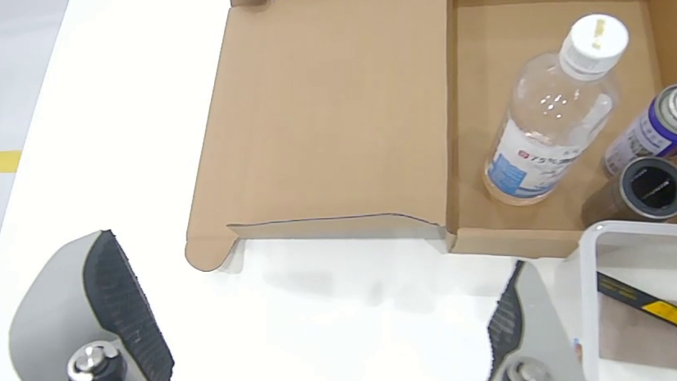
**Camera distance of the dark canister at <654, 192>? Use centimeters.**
29.5 cm

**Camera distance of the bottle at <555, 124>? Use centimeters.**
24.6 cm

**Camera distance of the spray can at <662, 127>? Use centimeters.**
27.7 cm

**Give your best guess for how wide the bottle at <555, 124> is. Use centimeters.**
6.3 cm

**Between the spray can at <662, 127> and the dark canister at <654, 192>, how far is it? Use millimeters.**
49 mm

